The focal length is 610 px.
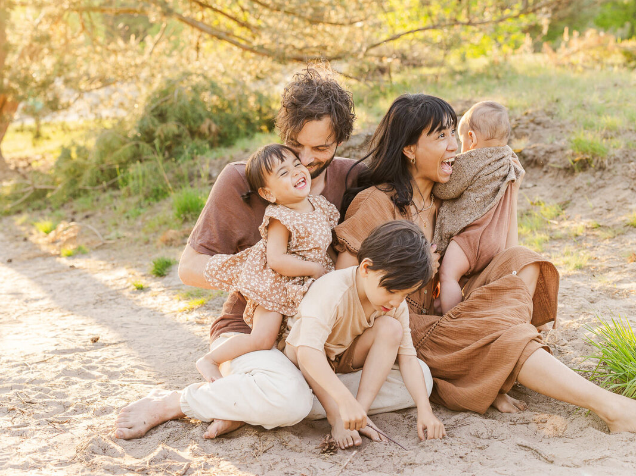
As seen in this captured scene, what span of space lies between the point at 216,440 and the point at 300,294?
74cm

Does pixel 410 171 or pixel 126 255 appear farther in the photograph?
pixel 126 255

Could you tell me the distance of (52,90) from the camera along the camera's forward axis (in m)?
9.50

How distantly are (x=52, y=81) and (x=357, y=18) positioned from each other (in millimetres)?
4827

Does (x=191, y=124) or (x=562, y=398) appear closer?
(x=562, y=398)

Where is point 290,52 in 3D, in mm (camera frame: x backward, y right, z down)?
(-8611, -390, -2635)

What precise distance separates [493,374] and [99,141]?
690 centimetres

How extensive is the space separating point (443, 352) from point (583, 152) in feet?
11.8

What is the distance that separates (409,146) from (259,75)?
6.54m

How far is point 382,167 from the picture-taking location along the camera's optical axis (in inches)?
122

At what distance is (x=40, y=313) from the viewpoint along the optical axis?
477cm

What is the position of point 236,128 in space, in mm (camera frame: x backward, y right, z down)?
(-8541, -1152, -1542)

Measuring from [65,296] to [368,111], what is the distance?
4.58m

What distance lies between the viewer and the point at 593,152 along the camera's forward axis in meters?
5.62

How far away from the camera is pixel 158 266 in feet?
18.3

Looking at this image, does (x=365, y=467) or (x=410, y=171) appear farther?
(x=410, y=171)

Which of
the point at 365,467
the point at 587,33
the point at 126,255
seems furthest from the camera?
the point at 587,33

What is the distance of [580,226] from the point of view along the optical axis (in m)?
4.99

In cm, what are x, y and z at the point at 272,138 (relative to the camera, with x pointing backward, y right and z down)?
(-817, -62, -134)

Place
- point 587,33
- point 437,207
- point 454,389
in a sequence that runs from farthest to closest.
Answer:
point 587,33
point 437,207
point 454,389

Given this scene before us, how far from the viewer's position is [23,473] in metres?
2.30

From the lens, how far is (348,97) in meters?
2.96

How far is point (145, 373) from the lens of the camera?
3.51 m
